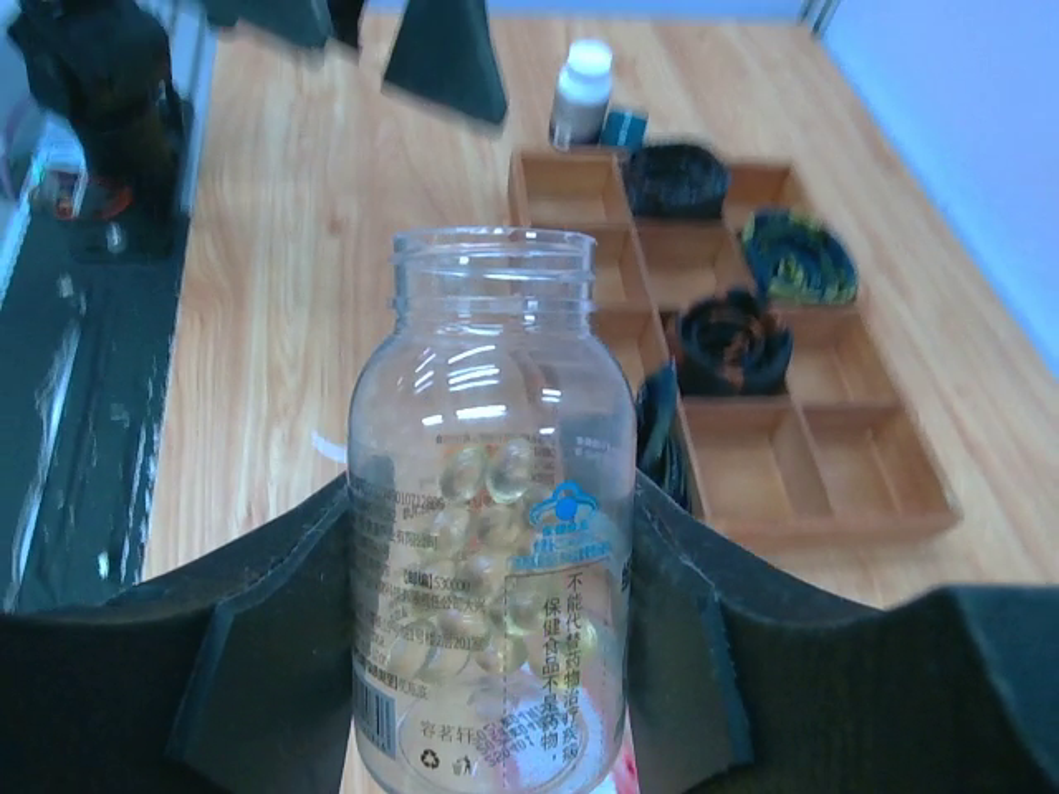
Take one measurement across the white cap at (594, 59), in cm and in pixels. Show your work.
Real size ~ 3.9 cm
Endpoints: (568, 59), (613, 59)
Size in pixels = 613 - 568 = 45 px
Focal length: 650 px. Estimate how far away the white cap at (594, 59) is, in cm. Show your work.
Depth = focal length * real size / size in pixels = 650 * 3.9 / 45 = 56.3 cm
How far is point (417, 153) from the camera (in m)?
0.60
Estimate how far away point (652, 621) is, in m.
0.10
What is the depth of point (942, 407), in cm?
51.0
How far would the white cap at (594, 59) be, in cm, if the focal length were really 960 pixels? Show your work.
Depth = focal length * real size / size in pixels = 960 * 3.9 / 45 = 83.2 cm
